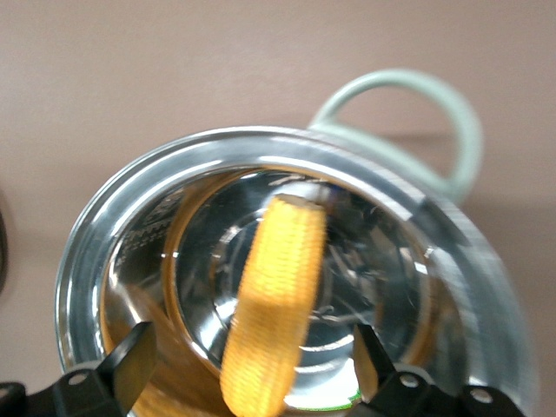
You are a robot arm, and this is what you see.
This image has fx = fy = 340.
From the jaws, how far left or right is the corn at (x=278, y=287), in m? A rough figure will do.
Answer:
0.01 right
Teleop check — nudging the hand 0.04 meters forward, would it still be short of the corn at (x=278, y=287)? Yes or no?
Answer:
no
